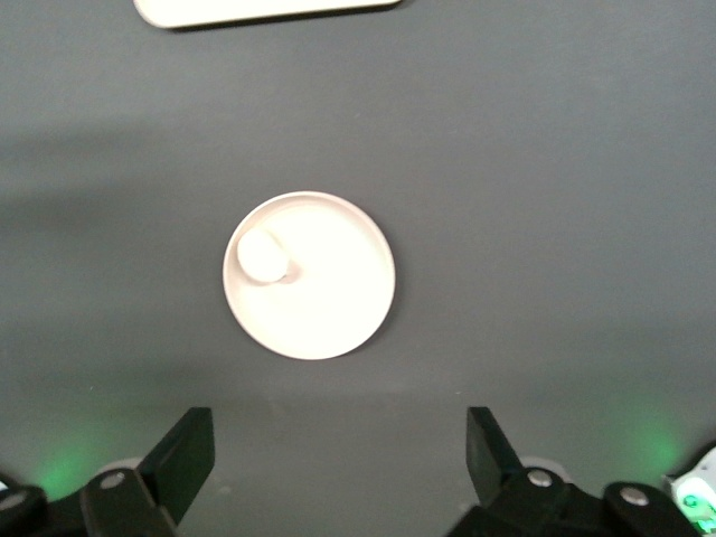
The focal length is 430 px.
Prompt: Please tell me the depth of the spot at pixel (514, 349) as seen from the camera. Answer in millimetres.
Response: around 534 millimetres

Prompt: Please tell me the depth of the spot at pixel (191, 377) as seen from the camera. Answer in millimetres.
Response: around 557 millimetres

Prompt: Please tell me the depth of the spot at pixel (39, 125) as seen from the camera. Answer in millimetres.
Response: around 503 millimetres

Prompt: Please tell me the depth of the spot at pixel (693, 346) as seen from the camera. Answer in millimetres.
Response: around 526 millimetres

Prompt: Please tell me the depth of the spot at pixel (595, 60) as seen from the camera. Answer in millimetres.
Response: around 468 millimetres

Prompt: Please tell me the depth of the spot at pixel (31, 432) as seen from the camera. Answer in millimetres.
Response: around 582 millimetres

